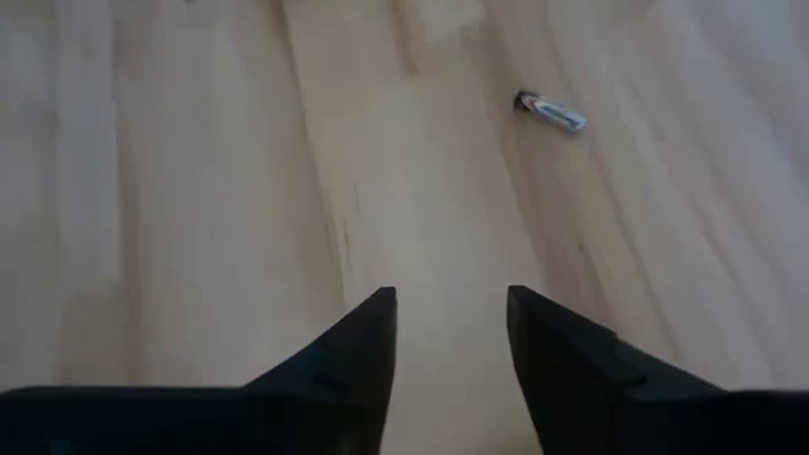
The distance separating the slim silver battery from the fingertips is 189 mm.
